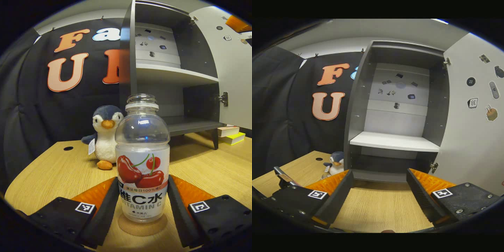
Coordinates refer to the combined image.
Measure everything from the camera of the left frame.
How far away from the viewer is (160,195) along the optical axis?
0.10 m

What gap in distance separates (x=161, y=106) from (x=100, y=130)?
348mm

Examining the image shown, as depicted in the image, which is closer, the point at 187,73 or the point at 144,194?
the point at 144,194

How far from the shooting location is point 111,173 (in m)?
0.33

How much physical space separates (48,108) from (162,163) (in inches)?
30.76

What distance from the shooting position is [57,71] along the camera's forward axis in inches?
22.31

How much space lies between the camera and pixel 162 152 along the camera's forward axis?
4.11 inches

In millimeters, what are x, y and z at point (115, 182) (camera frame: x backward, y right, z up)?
(-127, -16, -82)

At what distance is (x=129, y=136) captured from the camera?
11.1 cm

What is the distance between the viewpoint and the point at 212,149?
0.36 m

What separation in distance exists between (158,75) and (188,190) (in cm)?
35.5

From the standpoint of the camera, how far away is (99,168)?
14.00 inches

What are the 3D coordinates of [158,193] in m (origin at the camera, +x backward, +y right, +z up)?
(-0.103, 0.035, -0.089)

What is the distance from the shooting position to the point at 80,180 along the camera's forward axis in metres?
0.28

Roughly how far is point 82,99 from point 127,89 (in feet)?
1.44

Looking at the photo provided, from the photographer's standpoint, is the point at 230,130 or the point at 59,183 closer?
the point at 59,183

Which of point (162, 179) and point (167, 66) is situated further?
point (167, 66)
